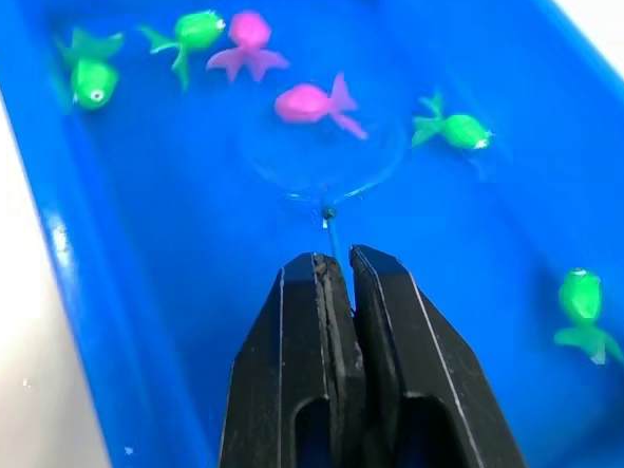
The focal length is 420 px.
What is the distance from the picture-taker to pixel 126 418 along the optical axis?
0.286 feet

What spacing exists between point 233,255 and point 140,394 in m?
0.07

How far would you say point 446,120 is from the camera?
19.0cm

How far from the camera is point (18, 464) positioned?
0.12 meters

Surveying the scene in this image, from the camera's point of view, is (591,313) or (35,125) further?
(591,313)

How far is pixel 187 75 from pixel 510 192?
6.05 inches

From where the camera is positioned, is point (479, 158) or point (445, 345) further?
point (479, 158)

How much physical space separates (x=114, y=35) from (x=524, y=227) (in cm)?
19.9

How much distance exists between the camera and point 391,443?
0.198 ft

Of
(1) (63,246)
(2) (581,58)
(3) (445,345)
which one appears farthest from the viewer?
(2) (581,58)

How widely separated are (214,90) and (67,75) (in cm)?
5.9

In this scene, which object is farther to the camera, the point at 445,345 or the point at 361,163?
the point at 361,163

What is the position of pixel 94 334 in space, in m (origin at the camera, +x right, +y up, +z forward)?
(-0.049, -0.023, 0.092)

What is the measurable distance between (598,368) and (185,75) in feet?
0.68

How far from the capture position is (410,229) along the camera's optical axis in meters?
0.17

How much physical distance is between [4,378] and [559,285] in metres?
0.21

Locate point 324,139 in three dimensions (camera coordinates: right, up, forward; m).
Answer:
(0.006, 0.041, 0.182)

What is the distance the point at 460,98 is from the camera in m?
0.19

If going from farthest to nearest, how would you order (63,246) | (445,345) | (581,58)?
(581,58), (63,246), (445,345)

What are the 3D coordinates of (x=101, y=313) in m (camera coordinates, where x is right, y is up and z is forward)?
(-0.049, -0.019, 0.096)

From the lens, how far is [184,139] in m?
0.17

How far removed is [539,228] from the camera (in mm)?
179

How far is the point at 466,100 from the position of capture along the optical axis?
19.1 cm
